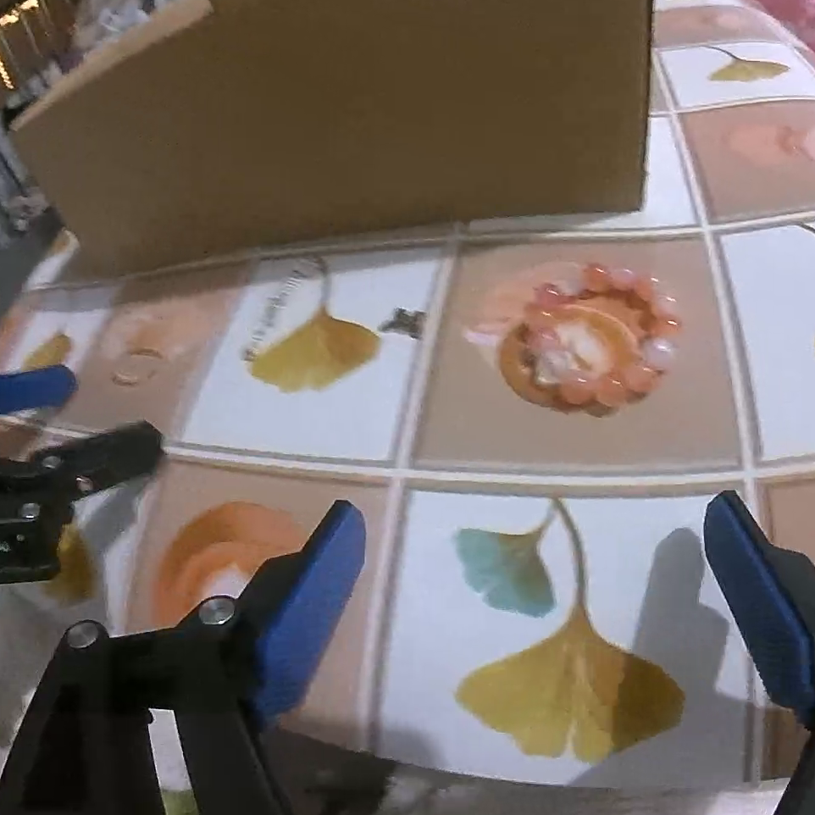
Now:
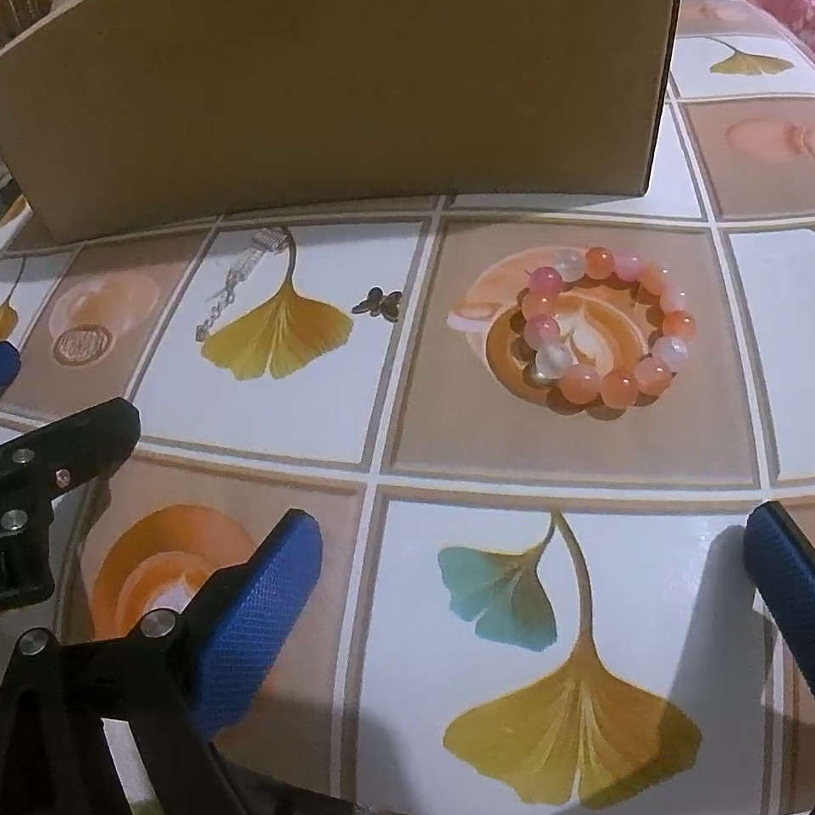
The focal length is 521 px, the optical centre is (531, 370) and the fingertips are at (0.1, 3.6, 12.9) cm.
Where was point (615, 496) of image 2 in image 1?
[609, 483]
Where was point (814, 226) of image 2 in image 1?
[803, 222]
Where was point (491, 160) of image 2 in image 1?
[498, 188]
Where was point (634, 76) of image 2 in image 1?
[619, 103]
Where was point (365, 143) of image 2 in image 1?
[385, 179]
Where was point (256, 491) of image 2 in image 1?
[299, 488]
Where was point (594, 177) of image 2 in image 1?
[591, 198]
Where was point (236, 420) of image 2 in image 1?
[281, 428]
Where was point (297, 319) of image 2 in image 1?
[332, 338]
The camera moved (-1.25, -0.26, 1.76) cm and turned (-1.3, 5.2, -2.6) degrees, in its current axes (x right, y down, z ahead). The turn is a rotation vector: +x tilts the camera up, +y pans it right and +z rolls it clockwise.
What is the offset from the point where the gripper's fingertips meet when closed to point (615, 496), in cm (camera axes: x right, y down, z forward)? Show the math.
Same point in image 1: (609, 483)
Lens distortion: small
With the camera's turn undone = (609, 483) rotated by (1.3, -5.2, 2.6) degrees = (556, 472)
Disparity in x = 556 − 615 = -59 px
Pixels from centre = 556 − 531 = 25 px
Depth = (focal length × move right − pixels from centre × move ahead) / disparity = (521 × (-1.25) − 25 × 1.76) / (-59) = (-651.25 − 44) / (-59) = -695.25 / (-59) = 11.8 cm
Right of the camera = (x − centre x) × depth / focal length = (615 − 531) × 11.8 / 521 = 1.9 cm
Down from the camera = (y − centre y) × depth / focal length = (496 − 370) × 11.8 / 521 = 2.9 cm
From the fingertips = (right, down, depth) − fingertips = (1.9, 2.9, 11.8) − (0.1, 3.6, 12.9) = (1.8, -0.7, -1.1) cm
If I closed now, would that point be between the fingertips? yes
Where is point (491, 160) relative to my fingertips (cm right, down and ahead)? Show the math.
Same point in image 1: (498, 188)
Lens distortion: small
With the camera's turn undone = (498, 188) rotated by (1.3, -5.2, 2.6) degrees = (458, 170)
Disparity in x = 458 − 491 = -33 px
Pixels from centre = 458 − 531 = -73 px
Depth = (focal length × move right − pixels from centre × move ahead) / disparity = (521 × (-1.25) − (-73) × 1.76) / (-33) = (-651.25 − (-128.48)) / (-33) = -522.77 / (-33) = 15.8 cm
Right of the camera ≈ -1.3 cm
Down from the camera ≈ -6.8 cm
From the fingertips = (right, down, depth) − fingertips = (-1.3, -6.8, 15.8) − (0.1, 3.6, 12.9) = (-1.4, -10.4, 2.9) cm
If I closed now, would that point be between the fingertips? no
